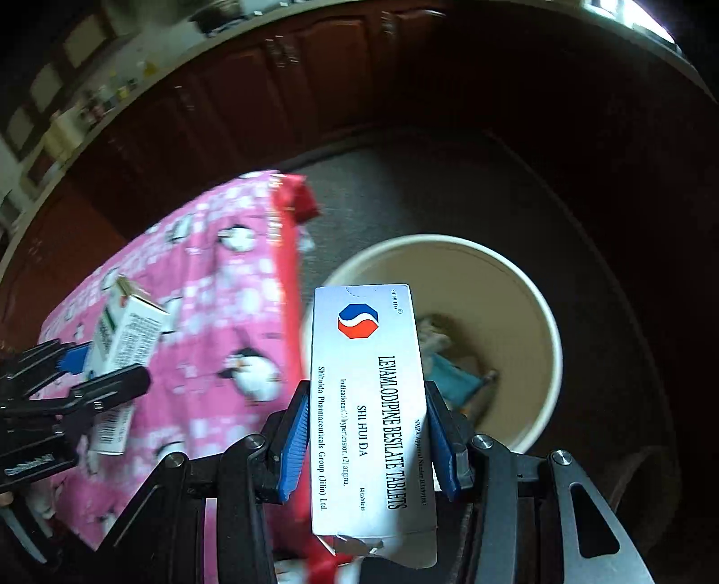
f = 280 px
Question: Estimate the distance between the camera and the point at 173,280. (Unit: millimetres)
Answer: Approximately 261 mm.

Question: How far off is the white tablet box @ 373,404 from whoever took this picture, in millimetres?
Answer: Approximately 98 mm.

Question: Which is nearer to us in this shot, the point at 445,166 or the point at 264,174?
Answer: The point at 264,174.

Question: how far away is the point at 401,251 from the camera in this shot
(Unit: millimetres)
Answer: Approximately 319 mm.

Question: Figure out whether the point at 438,202 or the point at 548,465 is nearer the camera.
Answer: The point at 548,465.

Question: Tell me how far into the scene the point at 188,110 sits, measured from the camera. (Unit: millimetres)
Answer: Approximately 715 mm.

